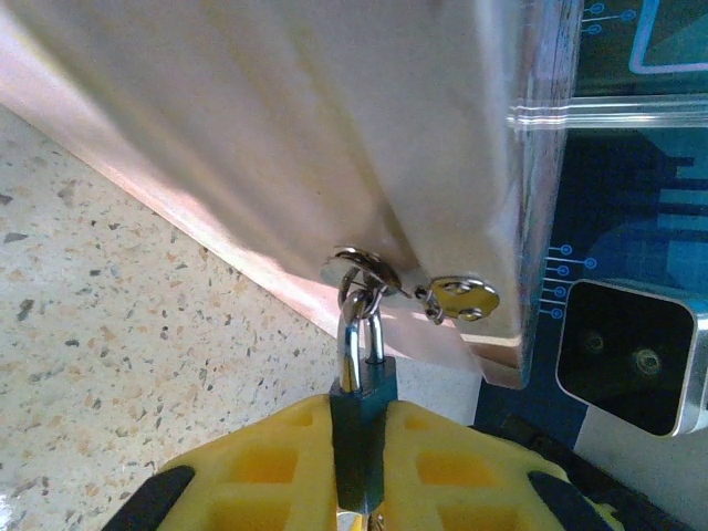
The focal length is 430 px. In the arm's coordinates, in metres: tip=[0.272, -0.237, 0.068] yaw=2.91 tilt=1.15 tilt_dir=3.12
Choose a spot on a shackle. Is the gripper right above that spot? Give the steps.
Shackle: at (357, 318)
Where the gripper would land: (166, 365)
Offset right in the picture ≈ -0.002 m
Offset up in the picture ≈ 0.024 m
Picture right, in the arm's axes = (cos(yaw), sin(yaw)) = (cos(2.91), sin(2.91)) = (-0.973, 0.230)
Picture up, in the arm's axes = (-sin(yaw), cos(yaw)) = (-0.230, -0.973)
Move = offset right × picture right + offset up × picture up = -0.002 × (-0.973, 0.230) + 0.024 × (-0.230, -0.973) = (-0.004, -0.024) m
Target = tip + move = (0.272, -0.237) + (-0.004, -0.024) = (0.268, -0.261) m
Length of the move = √((-0.004)² + (-0.024)²) = 0.024 m
Lined up (within 0.02 m)? 0.024 ≥ 0.02, so no
